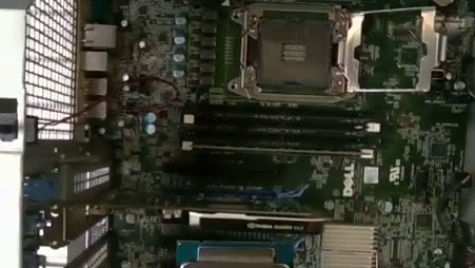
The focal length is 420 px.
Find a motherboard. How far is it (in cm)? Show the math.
Pixel: (280, 95)
Endpoints: (90, 123), (465, 132)
Apparent span = sqrt((465 - 90)**2 + (132 - 123)**2) = 375 px
Real span ~ 30.1 cm
Distance from the camera = focal length * real span / apparent span = 420 * 30.1 / 375 = 33.7 cm
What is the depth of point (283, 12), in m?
0.330
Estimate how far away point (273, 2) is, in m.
0.329
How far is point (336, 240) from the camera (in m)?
0.336
